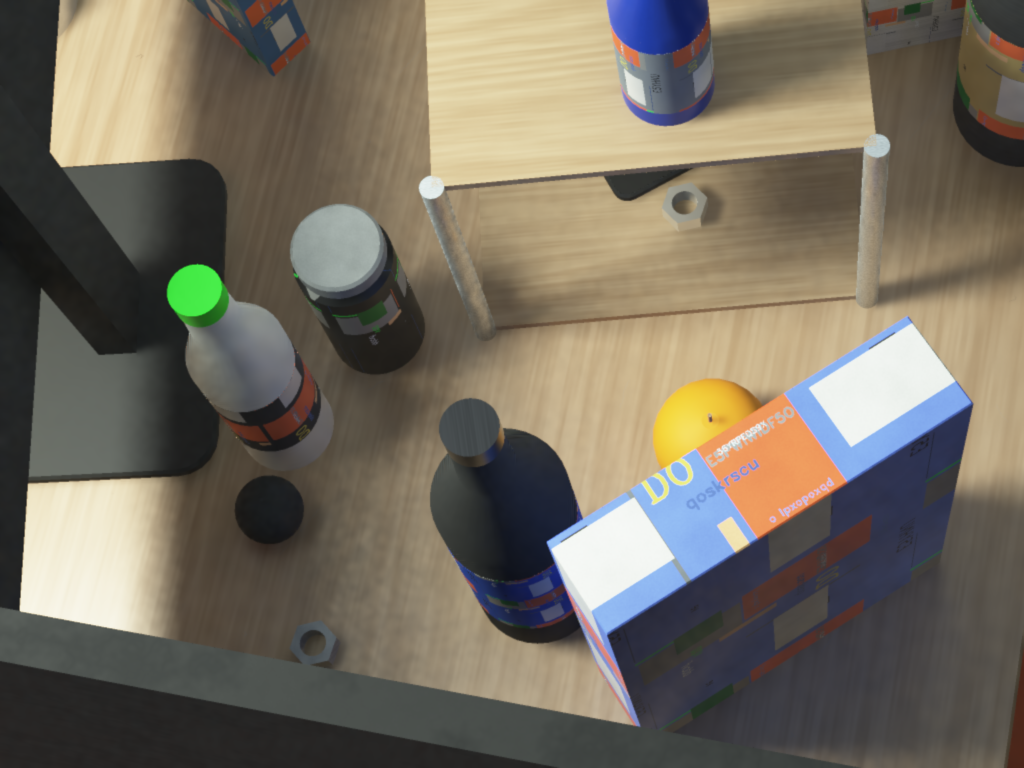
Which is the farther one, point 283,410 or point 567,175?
point 283,410

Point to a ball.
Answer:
[269,509]

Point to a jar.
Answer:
(357, 288)

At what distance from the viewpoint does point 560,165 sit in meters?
1.211

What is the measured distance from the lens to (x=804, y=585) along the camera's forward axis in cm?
118.7

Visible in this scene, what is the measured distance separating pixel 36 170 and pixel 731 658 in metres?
0.478

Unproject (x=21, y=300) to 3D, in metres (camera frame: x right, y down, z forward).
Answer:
(-0.287, -0.049, 1.299)

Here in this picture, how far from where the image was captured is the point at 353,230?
1.299 m

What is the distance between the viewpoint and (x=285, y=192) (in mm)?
1473

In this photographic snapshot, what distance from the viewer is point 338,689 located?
820 mm

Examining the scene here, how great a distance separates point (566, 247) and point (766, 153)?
25.4 cm

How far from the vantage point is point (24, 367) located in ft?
4.260

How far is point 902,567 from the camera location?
1.287 metres

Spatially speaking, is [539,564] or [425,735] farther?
[539,564]

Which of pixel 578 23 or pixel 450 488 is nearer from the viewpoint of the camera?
pixel 450 488

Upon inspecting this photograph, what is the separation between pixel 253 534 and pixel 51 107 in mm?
292

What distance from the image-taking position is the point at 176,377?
4.683ft

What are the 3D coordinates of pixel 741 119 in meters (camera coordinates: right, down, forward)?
(0.125, -0.144, 1.207)

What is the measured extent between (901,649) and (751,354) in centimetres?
20.8
